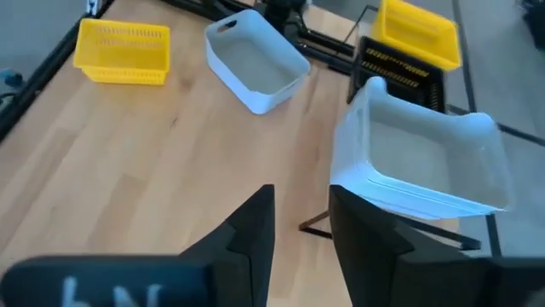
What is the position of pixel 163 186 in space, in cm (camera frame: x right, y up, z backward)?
(-18.2, -5.9, -47.5)

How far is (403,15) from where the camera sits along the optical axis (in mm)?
541

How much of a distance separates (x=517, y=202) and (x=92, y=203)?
2.250m

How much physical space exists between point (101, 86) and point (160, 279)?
0.591 meters

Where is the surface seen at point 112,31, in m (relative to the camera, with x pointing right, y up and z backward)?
(-0.306, 0.235, -0.535)

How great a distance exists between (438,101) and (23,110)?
70.6 cm

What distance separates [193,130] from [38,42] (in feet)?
4.866

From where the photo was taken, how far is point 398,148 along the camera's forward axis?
1.360 feet

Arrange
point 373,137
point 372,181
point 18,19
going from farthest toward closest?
1. point 18,19
2. point 373,137
3. point 372,181

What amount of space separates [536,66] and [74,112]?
343.5 cm

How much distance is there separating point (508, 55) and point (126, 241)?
10.590ft

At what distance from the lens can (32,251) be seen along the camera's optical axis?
15.33 inches

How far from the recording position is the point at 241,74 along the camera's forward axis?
0.617 meters

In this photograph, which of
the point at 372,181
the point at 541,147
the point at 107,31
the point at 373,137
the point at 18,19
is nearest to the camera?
the point at 372,181

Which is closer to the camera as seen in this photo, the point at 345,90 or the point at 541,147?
the point at 345,90

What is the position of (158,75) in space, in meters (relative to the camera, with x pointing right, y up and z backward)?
(-0.210, 0.144, -0.520)

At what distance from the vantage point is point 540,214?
1.724 m

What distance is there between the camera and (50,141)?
456mm

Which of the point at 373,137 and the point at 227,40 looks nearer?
the point at 373,137

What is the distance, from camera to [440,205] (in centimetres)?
32.4

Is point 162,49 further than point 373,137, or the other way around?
point 162,49

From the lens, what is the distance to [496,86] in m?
2.179

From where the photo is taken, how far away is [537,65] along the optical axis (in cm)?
247.0
